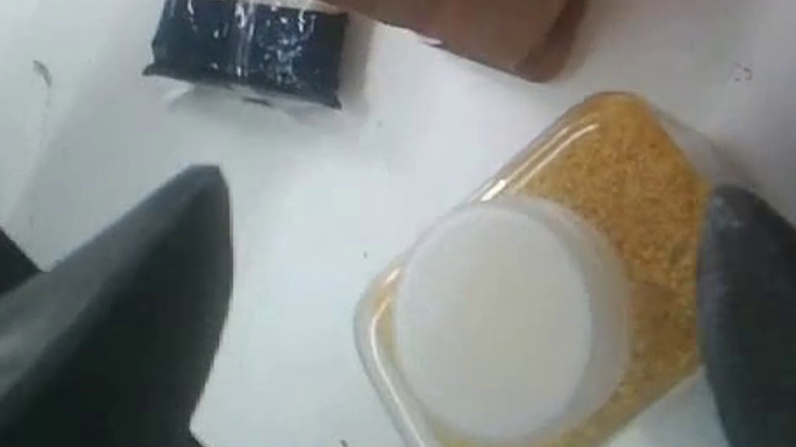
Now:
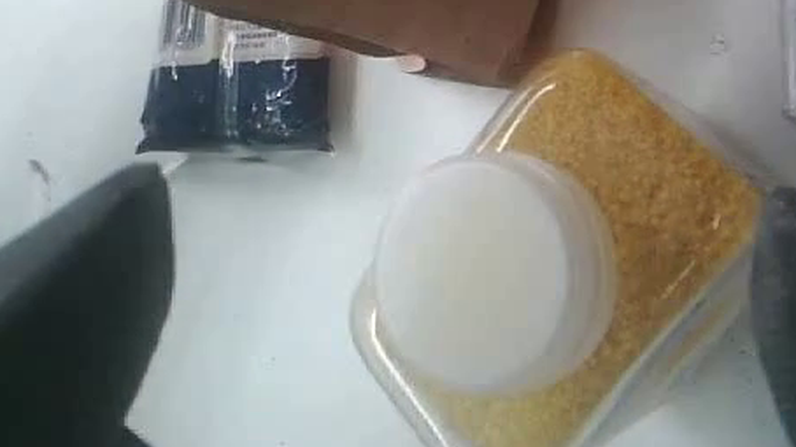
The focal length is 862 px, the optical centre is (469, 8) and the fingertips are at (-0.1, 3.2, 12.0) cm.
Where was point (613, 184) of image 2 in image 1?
[638, 240]
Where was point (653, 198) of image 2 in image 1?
[675, 262]
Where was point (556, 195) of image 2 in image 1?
[588, 262]
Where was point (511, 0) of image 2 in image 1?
out of view
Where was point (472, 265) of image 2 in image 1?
[494, 318]
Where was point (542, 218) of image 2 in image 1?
[571, 286]
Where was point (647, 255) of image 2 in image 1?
[661, 316]
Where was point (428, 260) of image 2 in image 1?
[450, 305]
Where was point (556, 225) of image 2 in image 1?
[585, 296]
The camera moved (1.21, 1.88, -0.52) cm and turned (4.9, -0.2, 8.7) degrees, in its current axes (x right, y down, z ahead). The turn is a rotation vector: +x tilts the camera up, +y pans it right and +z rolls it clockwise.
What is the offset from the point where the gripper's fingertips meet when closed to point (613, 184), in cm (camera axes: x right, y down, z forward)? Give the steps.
Match in image 1: (638, 240)
Lens distortion: small
With the camera's turn undone = (638, 240) rotated by (-4.9, 0.2, -8.7) degrees = (685, 291)
Disparity in y = 291 - 184 = 107 px
Pixels from centre = 291 - 8 = 283 px
Depth = (focal length × move down - pixels from centre × move ahead) / disparity = (862 × 1.88 - 283 × (-0.52)) / 107 = (1620.56 - (-147.16)) / 107 = 1767.72 / 107 = 16.5 cm
Right of the camera = (x - centre x) × depth / focal length = (613 - 469) × 16.5 / 862 = 2.8 cm
Down from the camera = (y - centre y) × depth / focal length = (184 - 8) × 16.5 / 862 = 3.4 cm
Offset = (right, down, depth) - fingertips = (2.8, 3.4, 16.5) - (-0.1, 3.2, 12.0) = (2.9, 0.2, 4.5) cm
Between the fingers? no
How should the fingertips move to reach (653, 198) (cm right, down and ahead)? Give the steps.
Match in image 1: (675, 262)
Lens distortion: small
With the camera's turn undone = (675, 262) rotated by (-4.9, 0.2, -8.7) degrees = (727, 309)
Disparity in y = 309 - 198 = 111 px
Pixels from centre = 309 - 8 = 301 px
Depth = (focal length × move down - pixels from centre × move ahead) / disparity = (862 × 1.88 - 301 × (-0.52)) / 111 = (1620.56 - (-156.52)) / 111 = 1777.08 / 111 = 16.0 cm
Right of the camera = (x - centre x) × depth / focal length = (653 - 469) × 16.0 / 862 = 3.4 cm
Down from the camera = (y - centre y) × depth / focal length = (198 - 8) × 16.0 / 862 = 3.5 cm
Offset = (right, down, depth) - fingertips = (3.4, 3.5, 16.0) - (-0.1, 3.2, 12.0) = (3.5, 0.3, 4.0) cm
Between the fingers? no
